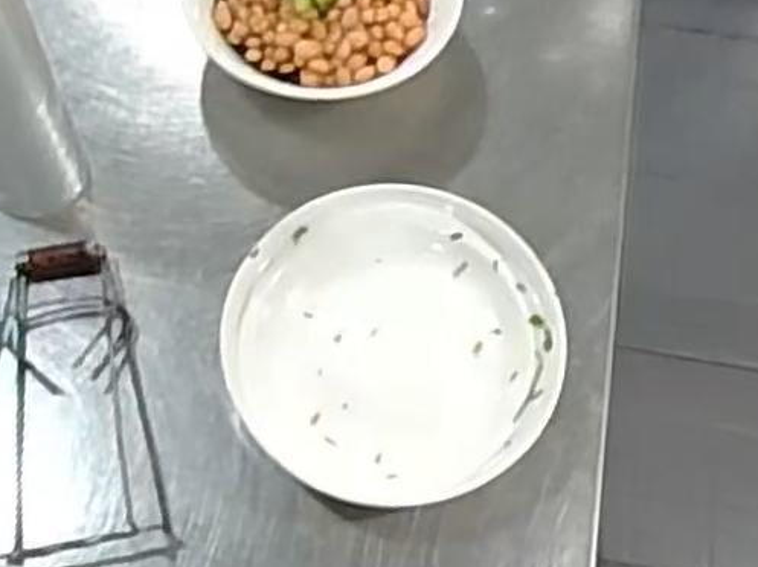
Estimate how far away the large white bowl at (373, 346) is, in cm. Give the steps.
Edges: (219, 346), (568, 346)
Physical span ≈ 20.8 cm
Span in the image = 568 - 219 = 349 px
Focal length ≈ 1060 px
Depth = focal length * physical span / span in the image = 1060 * 20.8 / 349 = 63.2 cm
